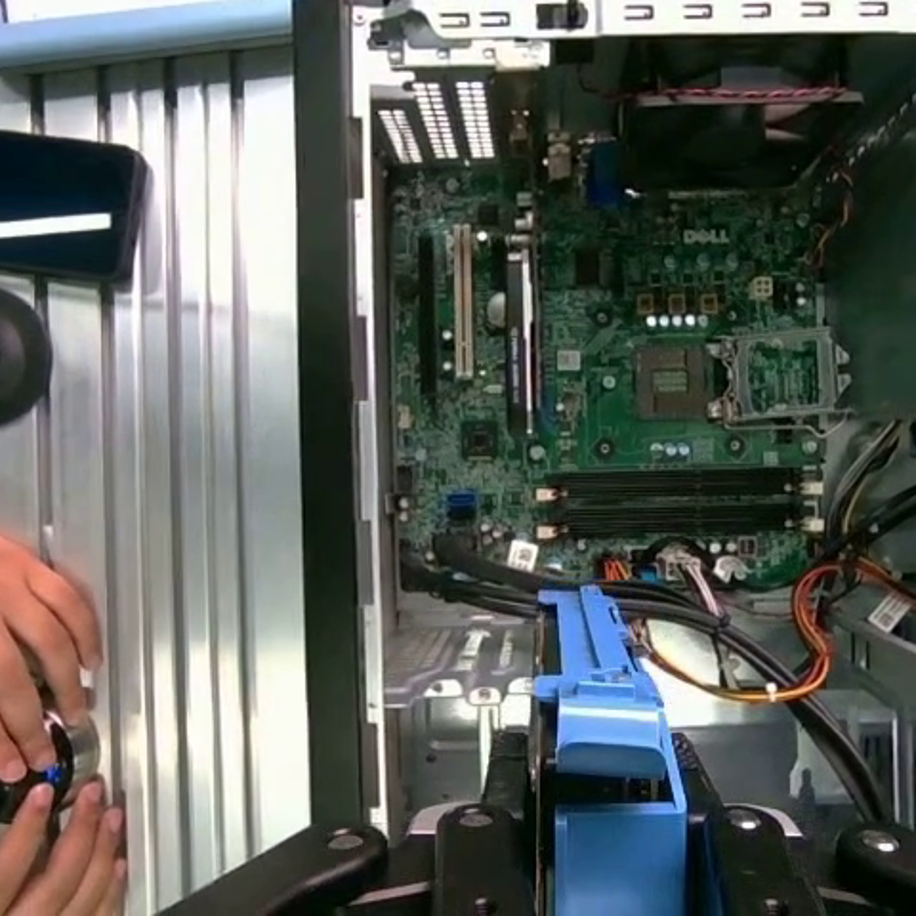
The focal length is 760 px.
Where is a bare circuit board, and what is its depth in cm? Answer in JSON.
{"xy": [607, 382], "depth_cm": 42.8}
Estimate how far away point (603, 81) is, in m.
0.313
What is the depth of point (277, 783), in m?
0.444
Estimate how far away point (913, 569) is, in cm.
44.1
